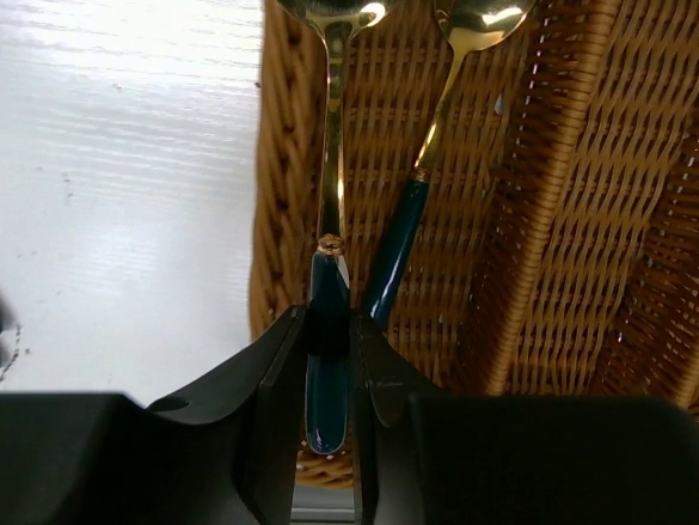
Prompt: How far back from the lens is the spot at x=355, y=25 (millimeters)? Number only.
Response: 128

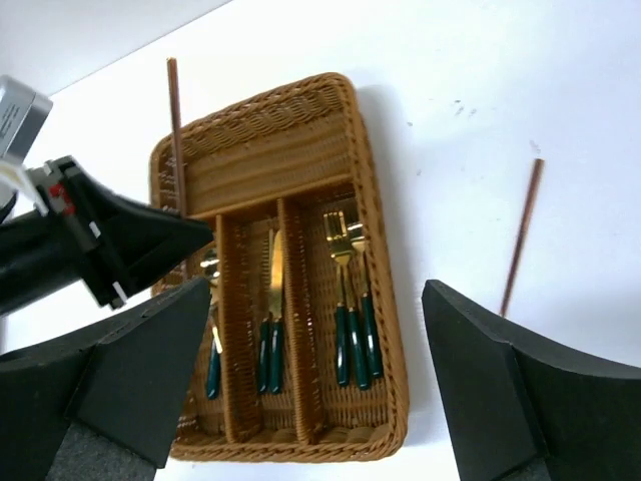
Prompt: How far back from the lens is the spot at x=143, y=131 (millimeters)? Number only.
Response: 625

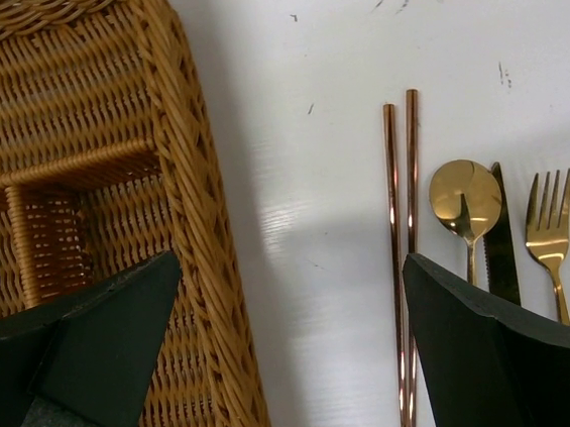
Prompt: How far back from the lens is the spot at x=167, y=170 (millimeters)? Number only.
Response: 199

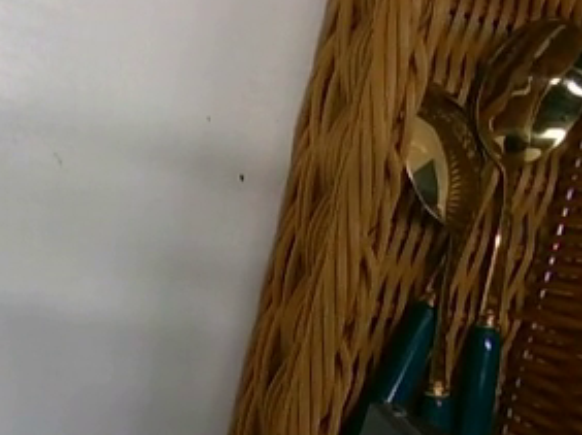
Prompt: How far back from the lens is the spot at x=471, y=361 (millimeters)? Number only.
Response: 285

